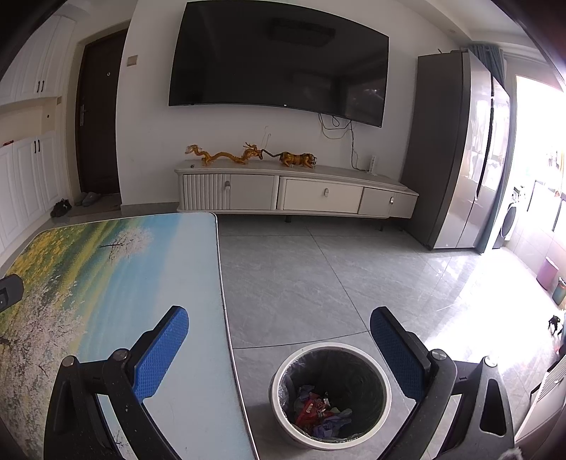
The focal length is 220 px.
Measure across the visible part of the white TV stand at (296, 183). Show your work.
True size ≈ 31.8 cm
Opposite edges: (295, 214), (297, 166)
Size in pixels = √((297 - 295)² + (214 - 166)²) = 48 px
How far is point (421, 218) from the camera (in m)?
1.53
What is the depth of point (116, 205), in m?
1.58
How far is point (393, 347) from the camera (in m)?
0.08
